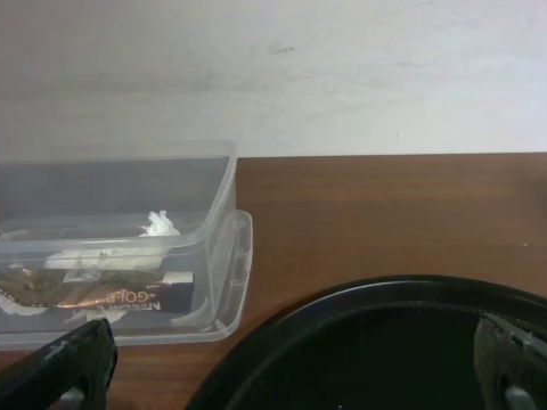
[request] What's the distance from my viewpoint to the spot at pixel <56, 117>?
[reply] Around 63.3 cm.
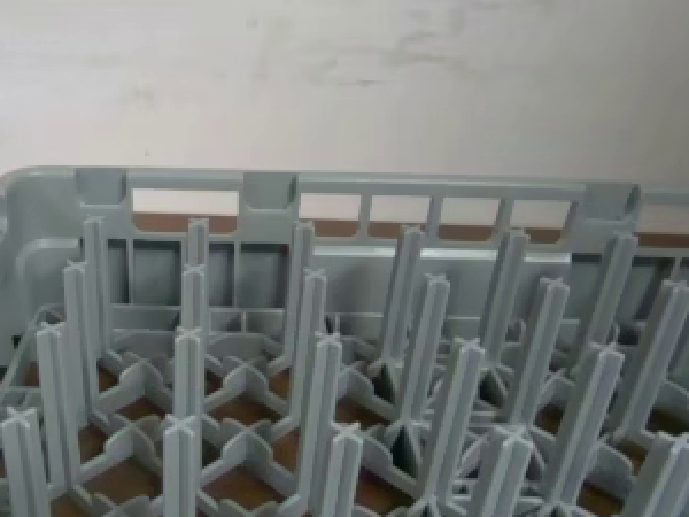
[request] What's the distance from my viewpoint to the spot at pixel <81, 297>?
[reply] Around 33.2 cm.
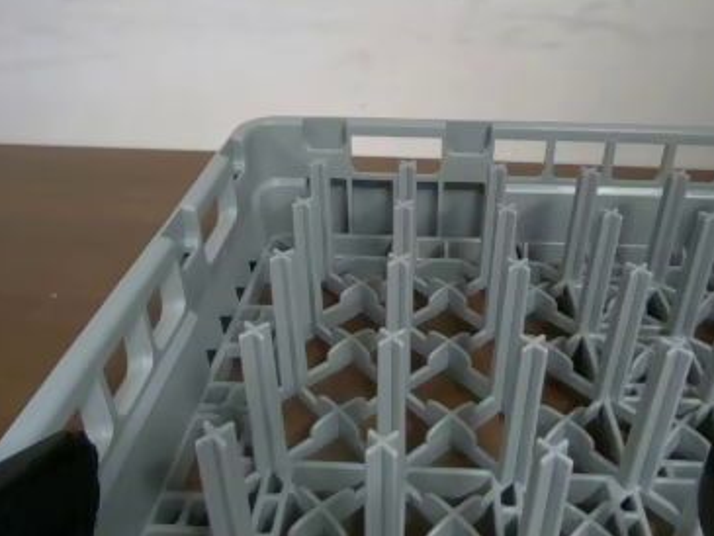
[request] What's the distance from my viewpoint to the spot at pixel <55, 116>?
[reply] Around 64.9 cm.
